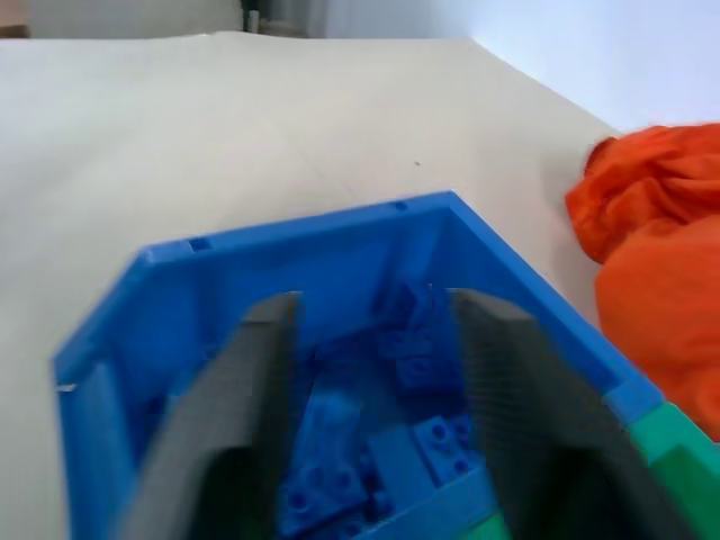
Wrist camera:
> What's the range from the camera to the surface at (675, 171) in m? Format: JSON
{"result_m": 0.331}
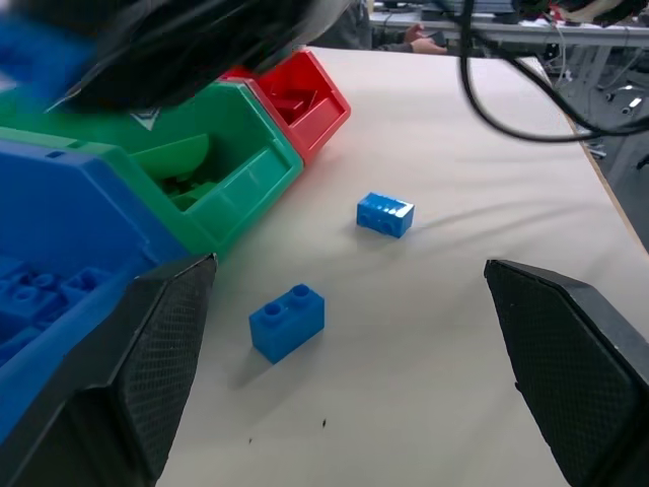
> What's the range from the camera to the surface at (469, 247) in m? Format: JSON
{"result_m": 0.240}
